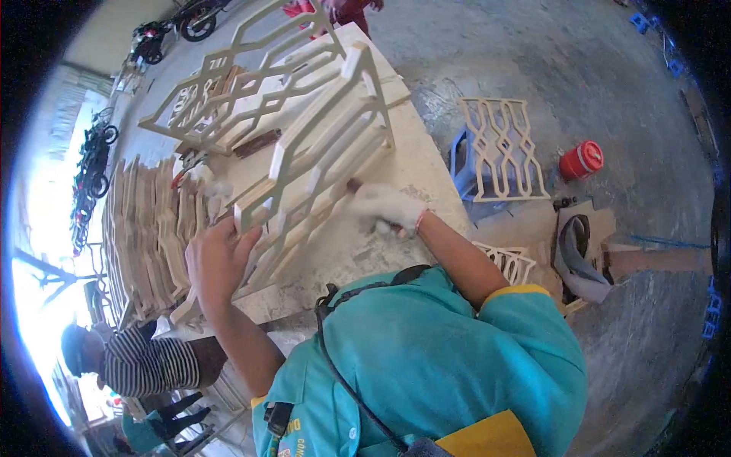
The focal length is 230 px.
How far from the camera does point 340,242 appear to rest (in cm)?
52.5

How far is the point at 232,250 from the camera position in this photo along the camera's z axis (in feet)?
0.77

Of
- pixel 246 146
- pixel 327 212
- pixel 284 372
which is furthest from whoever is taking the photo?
pixel 246 146

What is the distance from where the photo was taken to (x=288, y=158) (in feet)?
0.74

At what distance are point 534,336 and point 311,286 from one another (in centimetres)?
48.2

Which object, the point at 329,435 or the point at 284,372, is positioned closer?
the point at 329,435

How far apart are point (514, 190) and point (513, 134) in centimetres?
24.3

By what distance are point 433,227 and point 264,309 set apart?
0.50 meters

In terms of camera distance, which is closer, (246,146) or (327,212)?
(327,212)

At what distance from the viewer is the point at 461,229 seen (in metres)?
0.47

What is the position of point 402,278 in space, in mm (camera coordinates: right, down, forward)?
(49, 63, 379)

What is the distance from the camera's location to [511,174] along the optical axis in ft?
2.47

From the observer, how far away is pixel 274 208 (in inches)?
10.76

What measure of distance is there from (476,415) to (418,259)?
15.04 inches

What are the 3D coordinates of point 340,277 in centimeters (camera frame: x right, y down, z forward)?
(-7.2, 8.5, 52.7)

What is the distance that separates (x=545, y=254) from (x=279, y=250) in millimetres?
1281

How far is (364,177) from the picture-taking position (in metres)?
0.47

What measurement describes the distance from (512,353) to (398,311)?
14.2 centimetres

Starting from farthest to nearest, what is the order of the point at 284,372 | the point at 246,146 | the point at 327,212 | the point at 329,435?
the point at 246,146 → the point at 327,212 → the point at 284,372 → the point at 329,435

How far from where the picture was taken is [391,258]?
19.80 inches

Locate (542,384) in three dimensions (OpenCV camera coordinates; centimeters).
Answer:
(13.1, 11.1, 11.7)

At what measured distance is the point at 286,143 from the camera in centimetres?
20.7

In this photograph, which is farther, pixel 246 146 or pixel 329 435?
pixel 246 146
